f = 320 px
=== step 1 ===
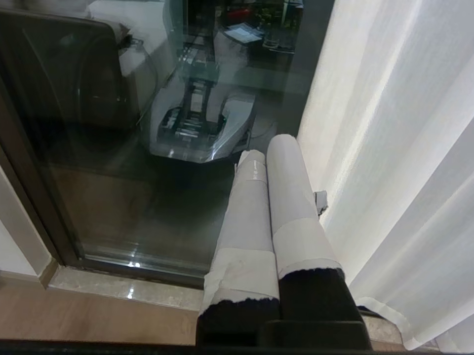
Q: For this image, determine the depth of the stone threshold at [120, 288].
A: 1118mm
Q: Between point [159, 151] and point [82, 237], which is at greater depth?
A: point [82, 237]
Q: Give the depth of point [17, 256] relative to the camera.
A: 1027mm
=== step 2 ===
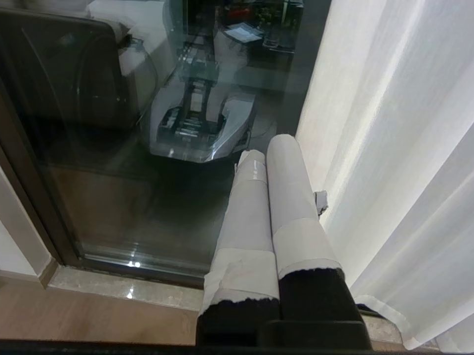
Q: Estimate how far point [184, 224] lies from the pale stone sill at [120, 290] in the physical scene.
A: 395mm
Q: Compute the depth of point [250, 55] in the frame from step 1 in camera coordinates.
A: 575mm
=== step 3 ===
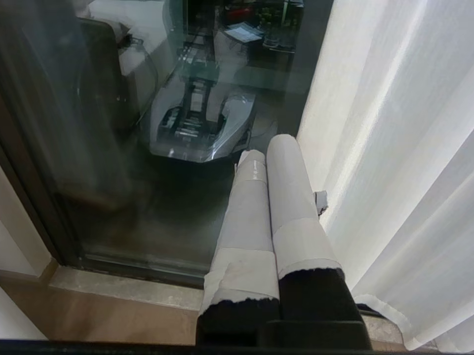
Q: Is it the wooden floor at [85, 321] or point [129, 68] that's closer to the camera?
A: point [129, 68]
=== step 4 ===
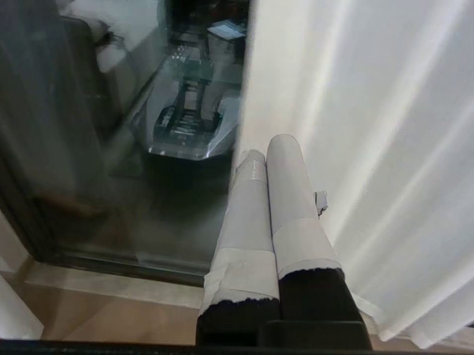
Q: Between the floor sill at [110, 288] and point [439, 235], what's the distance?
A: 1016mm
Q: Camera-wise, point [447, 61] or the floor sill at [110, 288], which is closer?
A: point [447, 61]
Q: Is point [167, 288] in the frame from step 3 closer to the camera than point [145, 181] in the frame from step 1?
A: nope
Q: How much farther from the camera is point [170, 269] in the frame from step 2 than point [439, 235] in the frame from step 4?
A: 406mm
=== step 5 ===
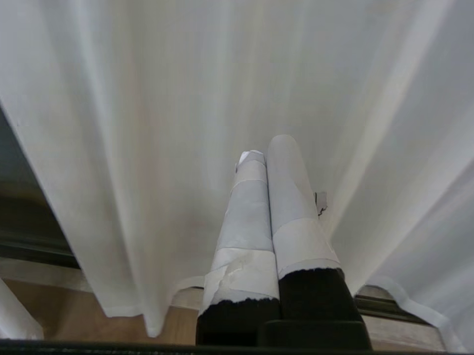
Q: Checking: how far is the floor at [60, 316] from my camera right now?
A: 1020mm
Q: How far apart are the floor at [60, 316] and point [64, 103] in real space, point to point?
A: 826mm
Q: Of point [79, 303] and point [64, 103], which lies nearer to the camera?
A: point [64, 103]
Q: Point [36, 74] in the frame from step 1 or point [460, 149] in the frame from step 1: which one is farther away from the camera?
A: point [36, 74] in the frame from step 1
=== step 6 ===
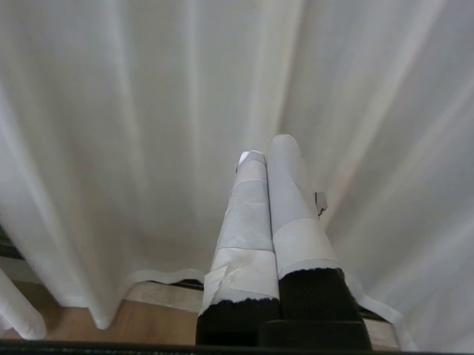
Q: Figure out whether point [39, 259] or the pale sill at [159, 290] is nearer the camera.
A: point [39, 259]
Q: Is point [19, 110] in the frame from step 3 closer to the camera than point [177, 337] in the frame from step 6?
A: yep
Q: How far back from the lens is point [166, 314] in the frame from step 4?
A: 1053mm
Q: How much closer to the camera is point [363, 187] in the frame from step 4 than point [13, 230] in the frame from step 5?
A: 402mm
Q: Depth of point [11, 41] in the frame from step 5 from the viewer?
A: 417mm
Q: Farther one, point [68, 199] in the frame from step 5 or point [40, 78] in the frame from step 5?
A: point [68, 199] in the frame from step 5
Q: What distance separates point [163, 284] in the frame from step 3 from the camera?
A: 1129mm
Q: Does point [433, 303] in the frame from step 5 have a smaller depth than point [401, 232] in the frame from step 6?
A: nope
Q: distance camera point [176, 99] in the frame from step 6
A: 567mm
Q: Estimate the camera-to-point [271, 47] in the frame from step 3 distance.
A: 558mm
